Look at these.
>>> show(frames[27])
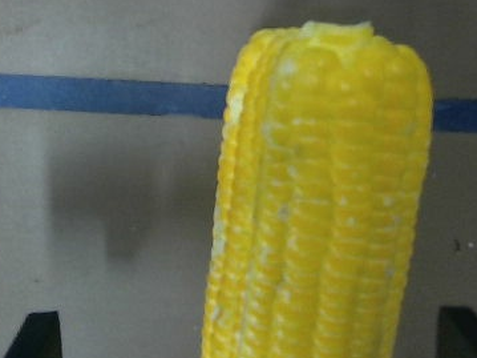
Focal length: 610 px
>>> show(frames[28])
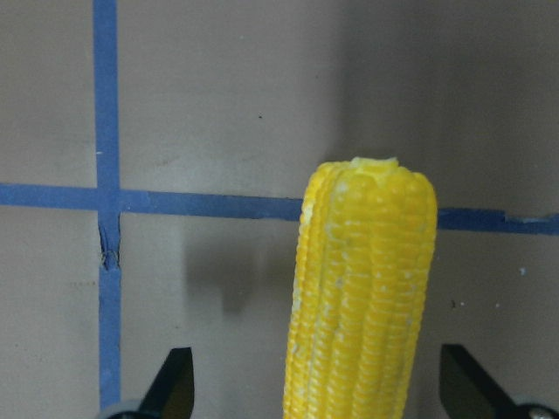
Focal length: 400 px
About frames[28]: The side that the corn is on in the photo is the right.
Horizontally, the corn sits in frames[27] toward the right.
